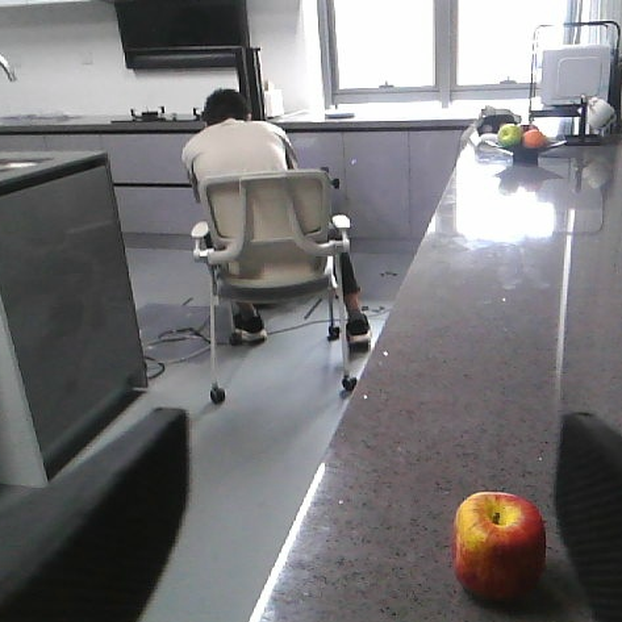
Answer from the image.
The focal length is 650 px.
How wide is the apple near (497,545), for grasping purposes (meters)? Answer in JSON. -> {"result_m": 0.07}
How much distance separates the camera from the dish rack near (575,72) (meters)? Answer in JSON. -> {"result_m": 2.99}
Which of these is closer to the viewer: the fruit bowl near (522,138) or the apple near (497,545)? Answer in JSON. -> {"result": "apple"}
